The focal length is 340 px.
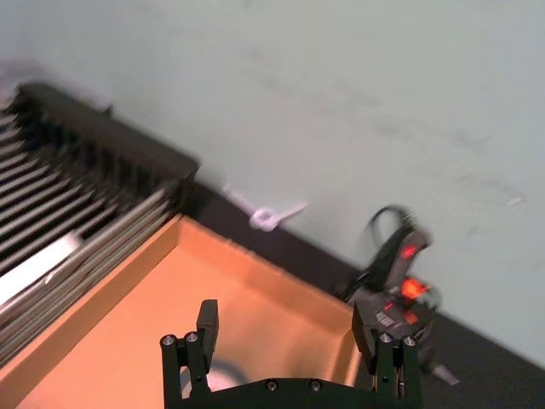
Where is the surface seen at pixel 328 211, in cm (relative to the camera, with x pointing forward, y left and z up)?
(37.3, -6.0, -0.2)

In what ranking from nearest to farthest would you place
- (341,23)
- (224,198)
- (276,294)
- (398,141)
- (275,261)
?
(341,23)
(398,141)
(276,294)
(275,261)
(224,198)

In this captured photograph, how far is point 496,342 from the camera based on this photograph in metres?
0.358

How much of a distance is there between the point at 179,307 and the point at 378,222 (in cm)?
21.3

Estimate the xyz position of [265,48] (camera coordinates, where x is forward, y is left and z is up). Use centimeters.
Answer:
(31.4, 0.9, 15.2)

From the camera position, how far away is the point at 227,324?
11.88 inches

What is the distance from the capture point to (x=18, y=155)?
1.209ft

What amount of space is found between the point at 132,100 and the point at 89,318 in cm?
28.8

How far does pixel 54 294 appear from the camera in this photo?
219 mm

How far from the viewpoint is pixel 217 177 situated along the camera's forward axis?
0.427 metres

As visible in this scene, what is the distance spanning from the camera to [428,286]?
32.4 cm

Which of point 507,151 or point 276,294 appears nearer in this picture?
point 507,151

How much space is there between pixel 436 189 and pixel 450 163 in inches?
1.11

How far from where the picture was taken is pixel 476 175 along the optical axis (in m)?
0.281

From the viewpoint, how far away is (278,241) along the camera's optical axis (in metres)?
0.395

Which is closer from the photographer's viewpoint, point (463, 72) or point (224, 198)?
point (463, 72)

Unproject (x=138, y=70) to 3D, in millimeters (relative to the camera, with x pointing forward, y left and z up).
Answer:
(402, 164, 168)

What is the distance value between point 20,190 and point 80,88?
189 mm

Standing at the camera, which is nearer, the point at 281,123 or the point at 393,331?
the point at 393,331

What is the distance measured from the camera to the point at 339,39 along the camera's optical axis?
11.02 inches

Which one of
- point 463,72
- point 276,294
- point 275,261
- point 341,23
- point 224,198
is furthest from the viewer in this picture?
point 224,198

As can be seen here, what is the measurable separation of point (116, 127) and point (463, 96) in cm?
31.5

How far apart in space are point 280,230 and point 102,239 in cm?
21.4
